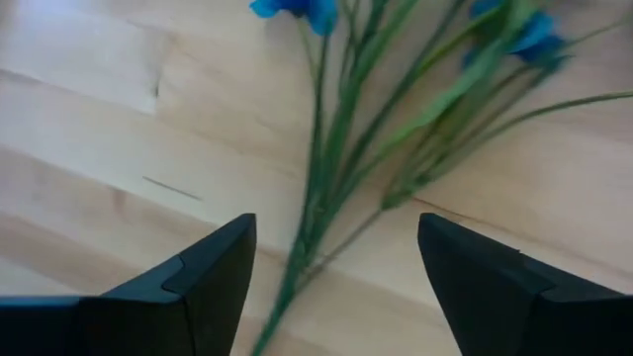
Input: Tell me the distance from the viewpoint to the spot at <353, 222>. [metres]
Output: 0.149 m.
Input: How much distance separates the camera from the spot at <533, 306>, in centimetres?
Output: 6.0 cm.
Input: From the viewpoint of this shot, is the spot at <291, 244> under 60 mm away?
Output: Nope.
